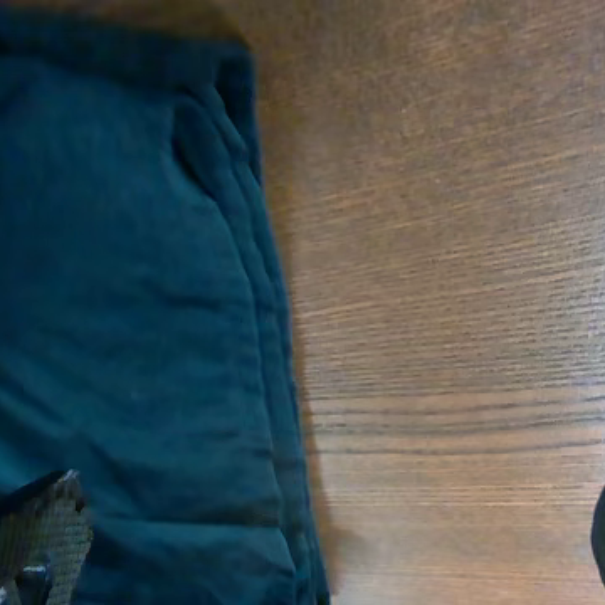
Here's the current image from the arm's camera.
sideways offset the navy cloth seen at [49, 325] vs gripper
The lateral shift required before the jaws line up with the navy cloth is 12.4 centimeters left.

How far forward, along the gripper's axis, is the navy cloth from the tips of the jaws?
The forward distance from the fingertips along the gripper's pointing direction to the navy cloth is 13.2 centimeters.

